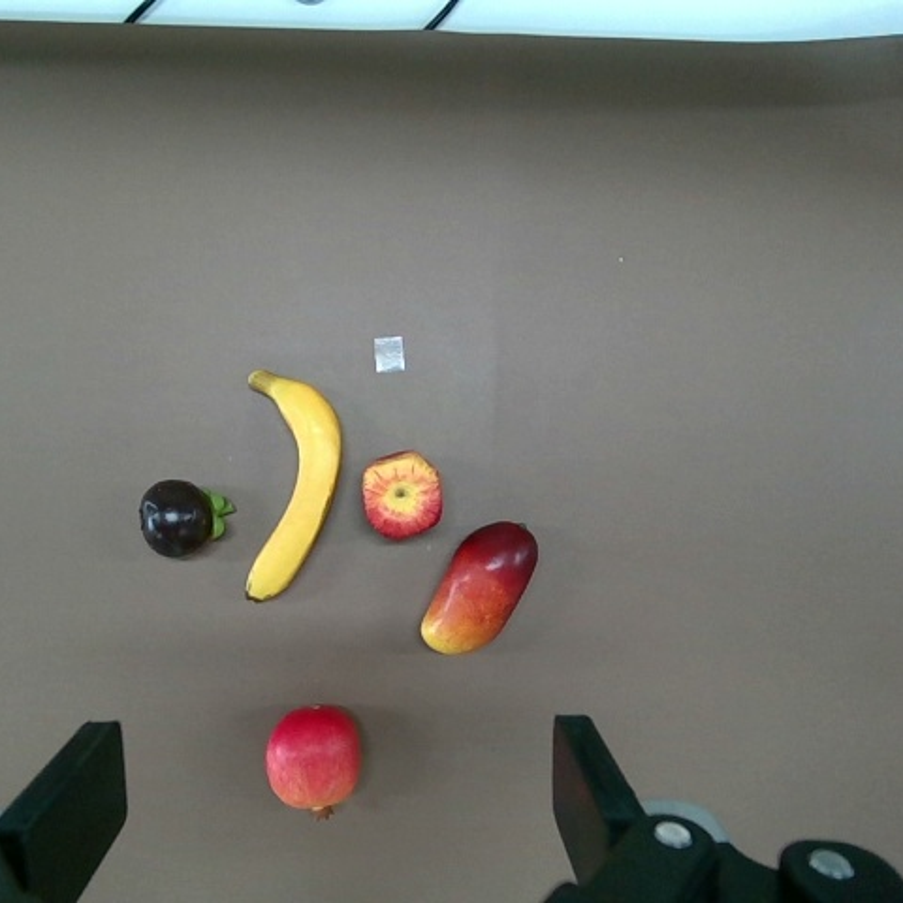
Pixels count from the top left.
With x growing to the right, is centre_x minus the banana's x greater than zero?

yes

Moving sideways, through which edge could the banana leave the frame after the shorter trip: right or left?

left

